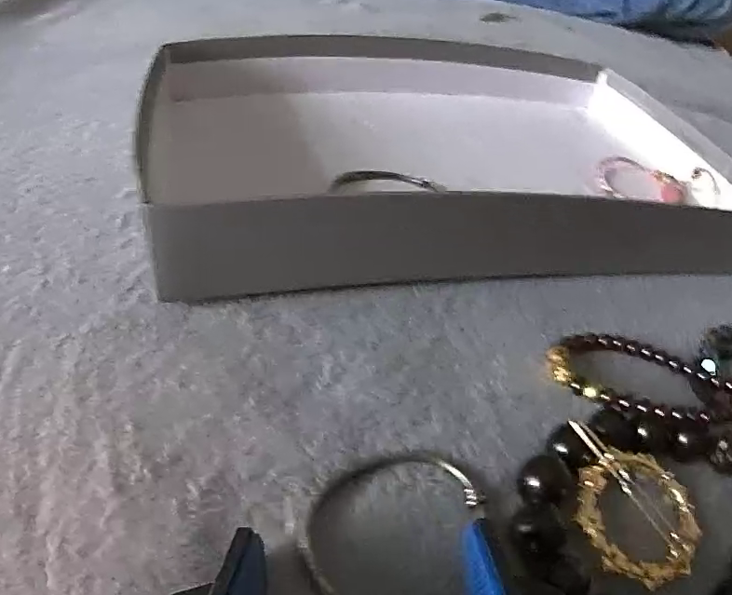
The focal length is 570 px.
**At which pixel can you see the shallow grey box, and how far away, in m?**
(441, 246), 0.183 meters

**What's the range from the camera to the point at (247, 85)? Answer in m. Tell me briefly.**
0.309 meters from the camera.

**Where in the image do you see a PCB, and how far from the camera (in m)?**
I'd need a view that shows the PCB, and this one doesn't.

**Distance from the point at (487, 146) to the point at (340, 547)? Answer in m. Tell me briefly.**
About 0.231 meters, straight-line.

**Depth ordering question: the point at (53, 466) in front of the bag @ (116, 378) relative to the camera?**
No bag in view, so I can't say.

